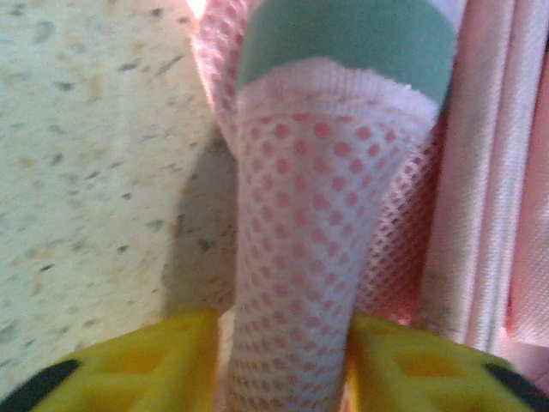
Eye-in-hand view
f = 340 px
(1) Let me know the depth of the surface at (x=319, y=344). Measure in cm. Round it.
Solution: Maybe 6 cm.
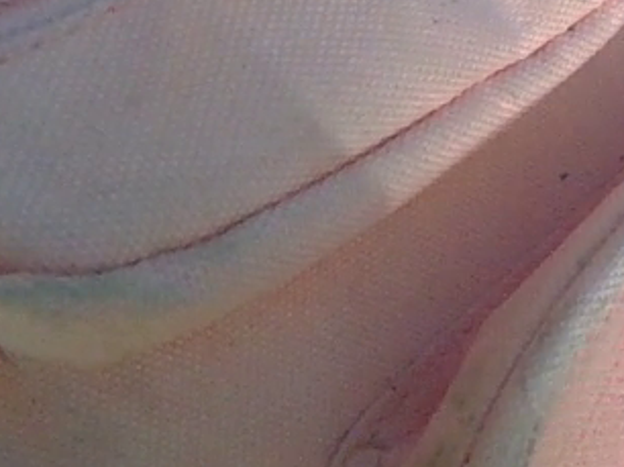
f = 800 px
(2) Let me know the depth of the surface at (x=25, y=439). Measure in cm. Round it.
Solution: Maybe 9 cm.
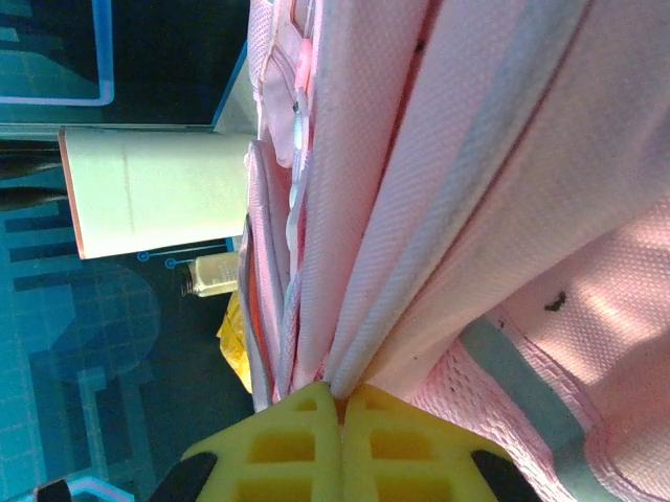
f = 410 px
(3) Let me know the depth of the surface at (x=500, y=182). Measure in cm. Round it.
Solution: Maybe 7 cm.
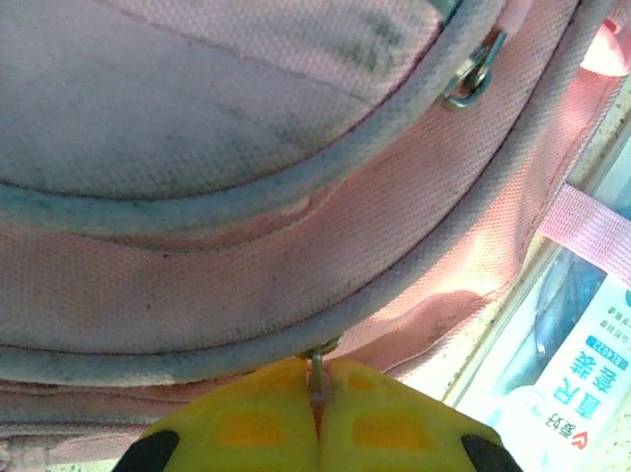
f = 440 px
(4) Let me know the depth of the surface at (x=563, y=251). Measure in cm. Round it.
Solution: Maybe 21 cm.
